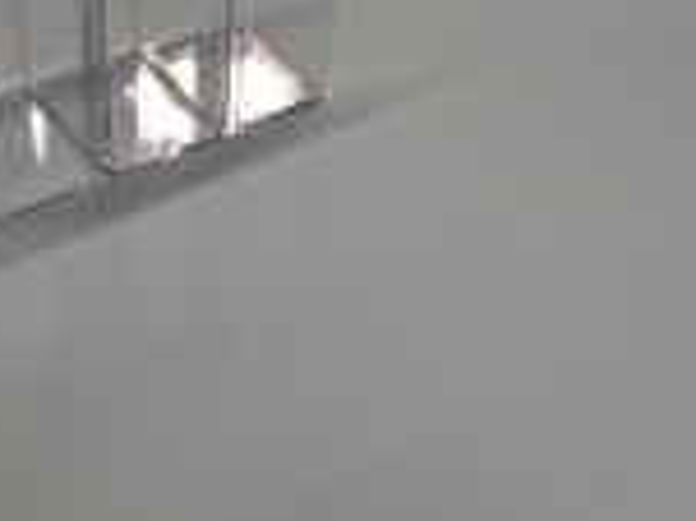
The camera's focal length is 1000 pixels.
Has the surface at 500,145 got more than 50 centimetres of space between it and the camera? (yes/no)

No.

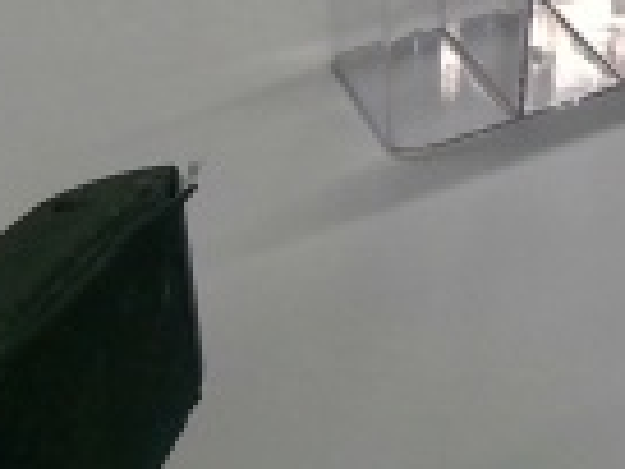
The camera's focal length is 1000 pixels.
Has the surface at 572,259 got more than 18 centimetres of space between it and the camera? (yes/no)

Yes.

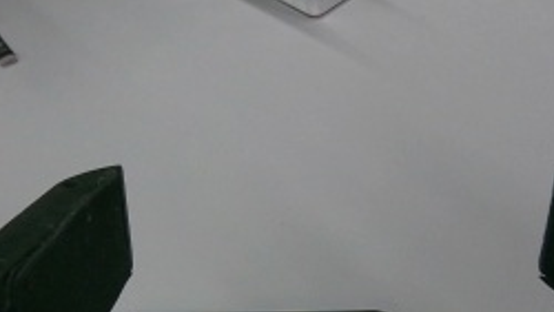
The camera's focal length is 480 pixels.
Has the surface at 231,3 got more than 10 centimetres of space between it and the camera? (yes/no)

Yes.

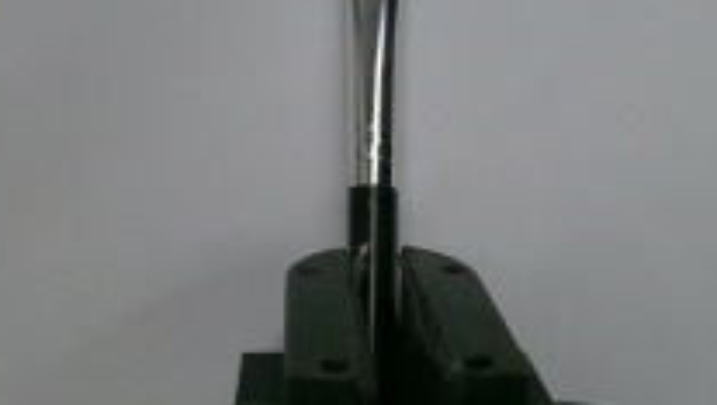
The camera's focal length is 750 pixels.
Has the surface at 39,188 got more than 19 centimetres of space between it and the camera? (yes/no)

No.

